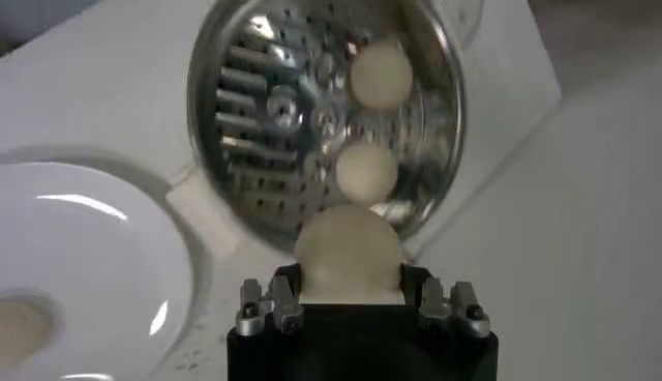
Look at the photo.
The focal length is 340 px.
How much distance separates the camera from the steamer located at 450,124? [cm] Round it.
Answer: About 39 centimetres
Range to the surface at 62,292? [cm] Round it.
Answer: About 43 centimetres
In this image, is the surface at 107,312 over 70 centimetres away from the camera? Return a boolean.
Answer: False
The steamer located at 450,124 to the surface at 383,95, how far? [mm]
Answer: About 84 millimetres
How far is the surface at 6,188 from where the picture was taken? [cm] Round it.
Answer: About 39 centimetres
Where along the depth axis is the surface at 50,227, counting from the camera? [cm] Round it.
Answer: About 42 centimetres
